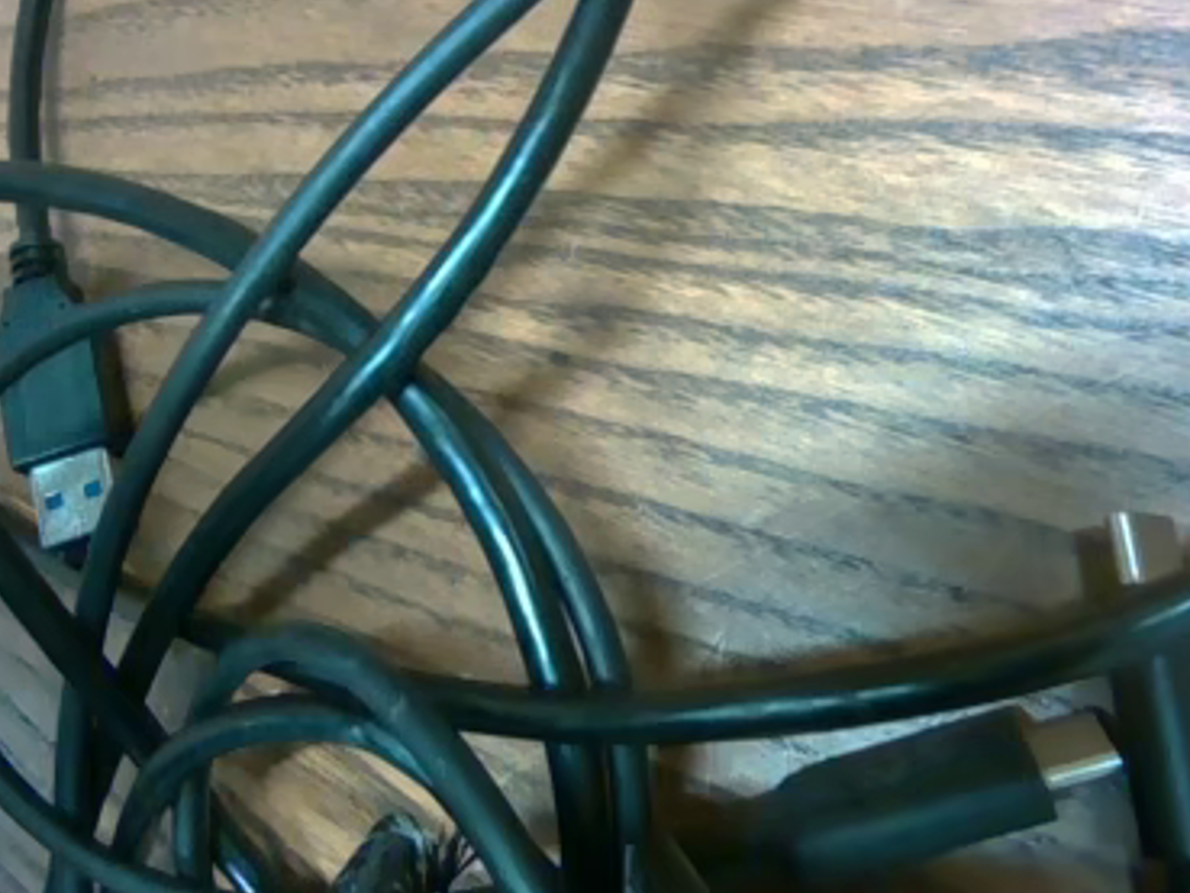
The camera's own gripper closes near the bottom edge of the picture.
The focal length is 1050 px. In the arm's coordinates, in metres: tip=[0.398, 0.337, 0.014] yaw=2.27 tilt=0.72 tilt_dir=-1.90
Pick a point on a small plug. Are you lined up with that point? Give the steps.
Small plug: pixel (62, 404)
Spot straight below the gripper: (543, 874)
Offset right in the image ≈ -0.084 m
Offset up in the image ≈ 0.057 m
Image right, in the arm's axes = (cos(yaw), sin(yaw)) = (cos(2.27), sin(2.27)) = (-0.644, 0.765)
Image up, in the arm's axes = (-sin(yaw), cos(yaw)) = (-0.765, -0.644)
Move = offset right × image right + offset up × image up = -0.084 × (-0.644, 0.765) + 0.057 × (-0.765, -0.644) = (0.010, -0.101) m
New position = tip + move = (0.398, 0.337) + (0.010, -0.101) = (0.408, 0.236) m
Distance to move = √(0.010² + (-0.101)²) = 0.101 m
Lined up (within 0.02 m)? 0.101 ≥ 0.02, so no
